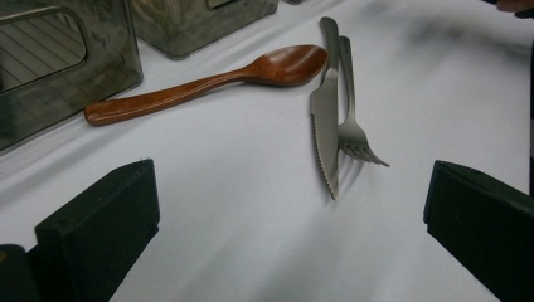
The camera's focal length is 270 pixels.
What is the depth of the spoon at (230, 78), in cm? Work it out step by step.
Physical size ≈ 17.7 cm
Opposite edges: (85, 109), (325, 58)
Size in pixels = sqrt((325 - 85)^2 + (109 - 58)^2) = 245 px
Depth = focal length * physical size / size in pixels = 270 * 17.7 / 245 = 19.5 cm
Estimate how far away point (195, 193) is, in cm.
15.3
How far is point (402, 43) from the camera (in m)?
0.306
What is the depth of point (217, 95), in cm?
20.4
